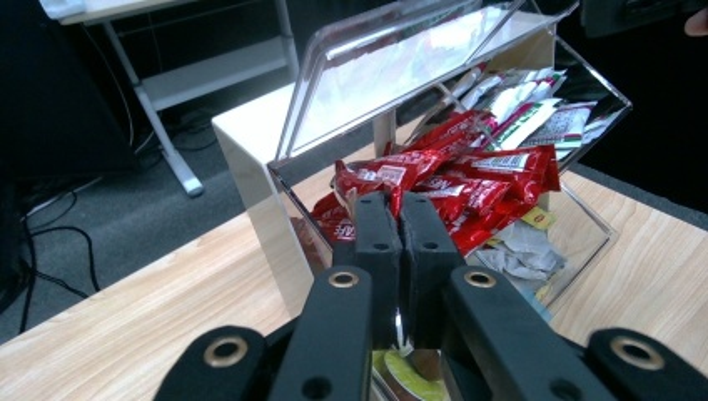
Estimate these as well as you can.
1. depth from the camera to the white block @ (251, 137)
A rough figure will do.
around 19 cm
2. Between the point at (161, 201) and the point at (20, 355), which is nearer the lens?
the point at (20, 355)
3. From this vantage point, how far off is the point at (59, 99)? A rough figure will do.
around 129 cm
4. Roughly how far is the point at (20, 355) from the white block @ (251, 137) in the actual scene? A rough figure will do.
around 40 cm
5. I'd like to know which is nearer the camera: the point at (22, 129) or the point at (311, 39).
the point at (311, 39)
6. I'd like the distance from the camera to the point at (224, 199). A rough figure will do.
around 153 cm
